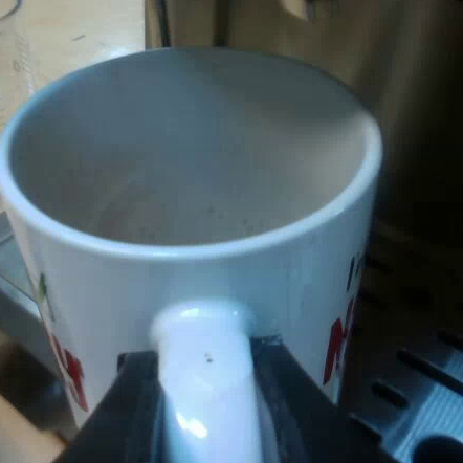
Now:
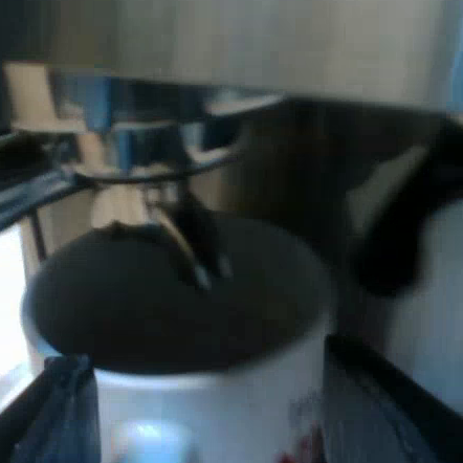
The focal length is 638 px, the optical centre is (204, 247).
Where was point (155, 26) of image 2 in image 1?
out of view
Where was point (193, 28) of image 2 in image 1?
out of view
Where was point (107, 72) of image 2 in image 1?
out of view
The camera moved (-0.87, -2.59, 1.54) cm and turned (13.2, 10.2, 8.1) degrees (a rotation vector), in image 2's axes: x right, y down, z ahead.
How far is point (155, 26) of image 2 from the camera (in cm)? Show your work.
Match in image 1: out of view, so can't triangulate
Depth ≈ 6.8 cm
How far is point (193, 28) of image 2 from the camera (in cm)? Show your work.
Match in image 1: out of view, so can't triangulate
Depth ≈ 6.6 cm
